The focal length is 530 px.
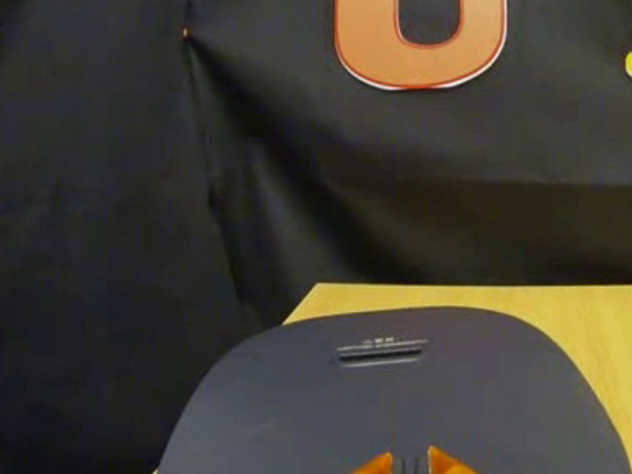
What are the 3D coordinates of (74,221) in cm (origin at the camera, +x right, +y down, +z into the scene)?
(-40.7, -2.9, 80.4)

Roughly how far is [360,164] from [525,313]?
0.36 meters

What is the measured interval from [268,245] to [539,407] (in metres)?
0.80

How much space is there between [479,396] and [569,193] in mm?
551

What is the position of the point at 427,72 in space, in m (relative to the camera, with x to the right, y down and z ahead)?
(0.156, -0.276, 0.718)

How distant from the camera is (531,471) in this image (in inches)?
6.31

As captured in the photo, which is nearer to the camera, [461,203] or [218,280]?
[461,203]

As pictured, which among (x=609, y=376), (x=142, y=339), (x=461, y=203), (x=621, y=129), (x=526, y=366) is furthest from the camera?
(x=142, y=339)

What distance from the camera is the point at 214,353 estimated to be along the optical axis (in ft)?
3.39

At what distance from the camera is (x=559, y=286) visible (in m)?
0.71

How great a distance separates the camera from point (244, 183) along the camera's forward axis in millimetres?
944

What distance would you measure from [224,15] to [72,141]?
36.0cm

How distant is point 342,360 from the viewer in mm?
256

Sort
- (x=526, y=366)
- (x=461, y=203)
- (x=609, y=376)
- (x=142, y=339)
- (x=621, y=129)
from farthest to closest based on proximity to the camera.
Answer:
(x=142, y=339), (x=461, y=203), (x=621, y=129), (x=609, y=376), (x=526, y=366)

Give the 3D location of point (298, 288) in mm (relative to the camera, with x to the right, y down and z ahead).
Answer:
(-35, 108, 959)

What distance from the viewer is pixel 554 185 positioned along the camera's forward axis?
664mm

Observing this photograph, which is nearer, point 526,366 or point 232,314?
point 526,366

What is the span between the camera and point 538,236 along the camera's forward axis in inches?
27.90

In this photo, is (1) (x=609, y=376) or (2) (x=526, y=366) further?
(1) (x=609, y=376)

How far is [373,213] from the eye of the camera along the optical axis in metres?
0.82

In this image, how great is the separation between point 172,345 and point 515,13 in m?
0.88

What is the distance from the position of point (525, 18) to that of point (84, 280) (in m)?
0.83

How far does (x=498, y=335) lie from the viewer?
9.85 inches
